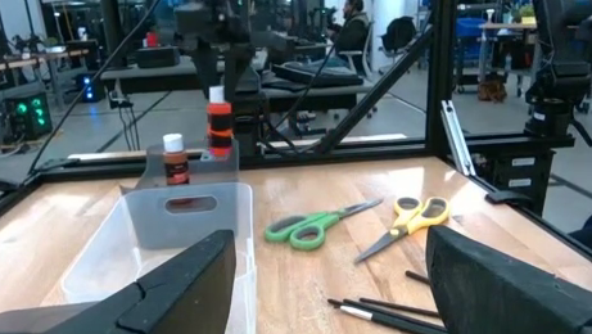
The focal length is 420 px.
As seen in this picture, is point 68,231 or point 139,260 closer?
point 139,260

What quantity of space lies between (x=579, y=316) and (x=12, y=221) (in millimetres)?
694

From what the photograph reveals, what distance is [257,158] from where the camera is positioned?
0.767m

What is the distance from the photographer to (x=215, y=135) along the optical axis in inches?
24.02

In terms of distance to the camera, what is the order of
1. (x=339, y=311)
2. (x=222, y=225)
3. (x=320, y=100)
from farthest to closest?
(x=320, y=100), (x=222, y=225), (x=339, y=311)

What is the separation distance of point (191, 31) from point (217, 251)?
0.482 meters

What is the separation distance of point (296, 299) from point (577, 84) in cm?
68.5

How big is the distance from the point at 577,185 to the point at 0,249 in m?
2.979

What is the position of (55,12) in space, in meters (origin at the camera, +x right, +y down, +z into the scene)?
(-2.675, -1.722, 4.555)

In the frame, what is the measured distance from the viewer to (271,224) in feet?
1.823

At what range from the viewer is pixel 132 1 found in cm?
119.4

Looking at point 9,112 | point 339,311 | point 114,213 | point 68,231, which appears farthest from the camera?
point 9,112

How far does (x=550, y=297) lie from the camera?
67 millimetres

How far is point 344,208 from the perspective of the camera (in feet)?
1.902

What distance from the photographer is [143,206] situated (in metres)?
0.467

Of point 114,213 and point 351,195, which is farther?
point 351,195

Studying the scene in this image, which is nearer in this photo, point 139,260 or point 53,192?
point 139,260

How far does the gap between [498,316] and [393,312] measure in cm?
31.4

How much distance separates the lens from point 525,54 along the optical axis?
4315 mm

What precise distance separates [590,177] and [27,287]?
314.4 centimetres

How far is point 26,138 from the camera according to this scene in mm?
4286

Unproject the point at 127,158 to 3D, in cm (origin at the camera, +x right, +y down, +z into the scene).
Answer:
(-32.3, -1.6, 79.2)

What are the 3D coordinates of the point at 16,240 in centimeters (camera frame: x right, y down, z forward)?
(-36.4, 9.6, 53.0)
